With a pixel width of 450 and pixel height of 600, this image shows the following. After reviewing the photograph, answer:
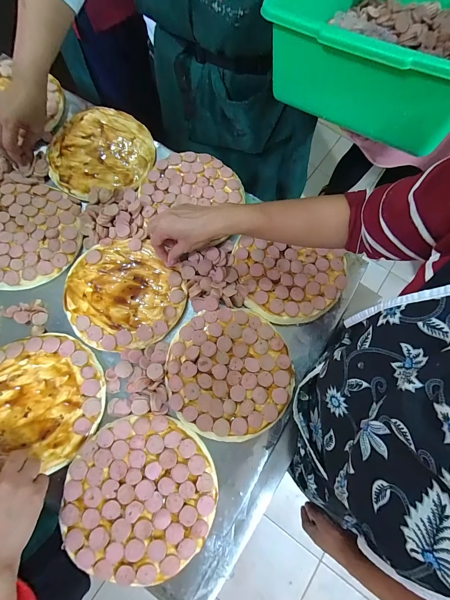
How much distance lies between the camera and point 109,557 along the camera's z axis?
0.363 metres

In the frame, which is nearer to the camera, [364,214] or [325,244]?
[364,214]

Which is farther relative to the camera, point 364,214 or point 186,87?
point 186,87

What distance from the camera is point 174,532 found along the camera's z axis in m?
0.377

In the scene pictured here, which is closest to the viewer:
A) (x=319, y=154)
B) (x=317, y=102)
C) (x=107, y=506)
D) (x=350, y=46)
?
(x=350, y=46)

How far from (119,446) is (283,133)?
27.87 inches

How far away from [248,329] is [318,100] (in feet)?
1.201

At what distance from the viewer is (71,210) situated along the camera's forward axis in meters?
0.515

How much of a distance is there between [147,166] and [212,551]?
0.647 m

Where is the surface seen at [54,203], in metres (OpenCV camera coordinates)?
(-0.313, -0.177, 0.517)

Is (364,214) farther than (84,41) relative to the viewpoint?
No

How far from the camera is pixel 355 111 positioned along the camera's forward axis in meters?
0.410

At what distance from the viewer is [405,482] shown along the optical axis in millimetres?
194

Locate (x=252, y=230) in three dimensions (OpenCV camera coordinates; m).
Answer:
(0.040, -0.099, 0.406)

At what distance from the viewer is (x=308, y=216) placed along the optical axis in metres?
0.387

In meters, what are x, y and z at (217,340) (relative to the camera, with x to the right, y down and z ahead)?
(-0.013, 0.065, 0.454)

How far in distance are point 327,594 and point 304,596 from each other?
8.7cm

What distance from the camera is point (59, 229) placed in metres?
0.501

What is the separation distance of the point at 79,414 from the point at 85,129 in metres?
0.526

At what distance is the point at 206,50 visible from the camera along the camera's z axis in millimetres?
478

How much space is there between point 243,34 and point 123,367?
55.2cm

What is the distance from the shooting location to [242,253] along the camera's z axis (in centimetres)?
50.0

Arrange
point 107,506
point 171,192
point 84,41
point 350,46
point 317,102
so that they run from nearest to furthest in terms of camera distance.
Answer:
point 350,46 < point 107,506 < point 317,102 < point 171,192 < point 84,41
